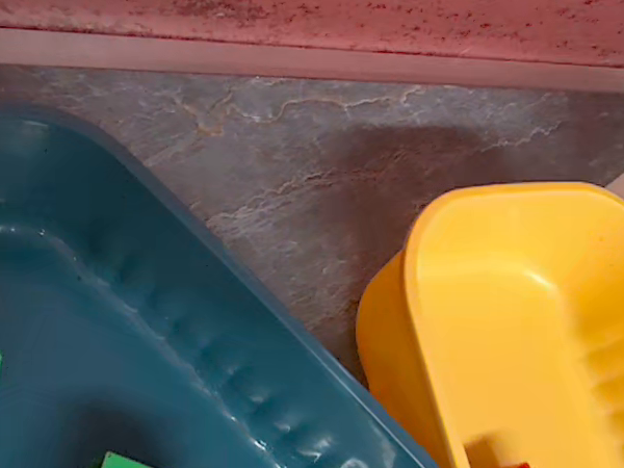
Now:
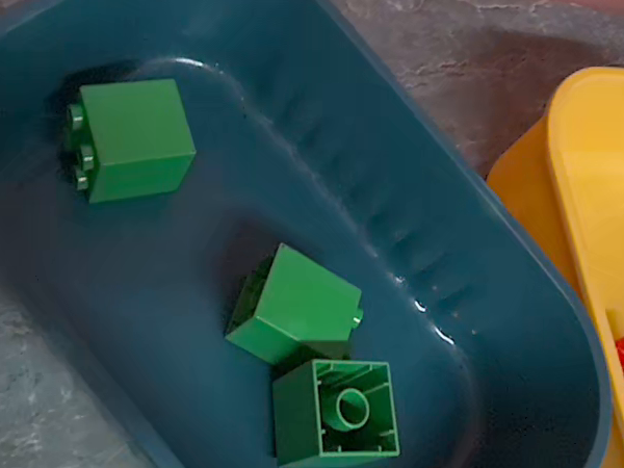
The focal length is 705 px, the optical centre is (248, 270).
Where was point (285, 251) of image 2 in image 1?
[111, 458]
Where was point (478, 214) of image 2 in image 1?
[327, 387]
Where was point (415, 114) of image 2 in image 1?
[249, 289]
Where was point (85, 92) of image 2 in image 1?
out of view
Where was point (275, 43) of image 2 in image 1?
[96, 207]
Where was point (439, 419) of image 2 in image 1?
out of view
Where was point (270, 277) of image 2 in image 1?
out of view
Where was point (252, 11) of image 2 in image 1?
[64, 178]
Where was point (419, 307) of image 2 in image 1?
out of view
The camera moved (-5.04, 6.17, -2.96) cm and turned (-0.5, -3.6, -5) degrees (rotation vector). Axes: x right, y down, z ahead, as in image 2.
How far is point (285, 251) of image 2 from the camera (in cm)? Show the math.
Same point in image 1: (111, 458)
Lens distortion: small, but non-square pixels can throw off triangulation
Estimated depth: about 27.2 cm
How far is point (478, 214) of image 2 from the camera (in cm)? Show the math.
Same point in image 1: (327, 387)
Lens distortion: small, but non-square pixels can throw off triangulation
Estimated depth: about 28.1 cm
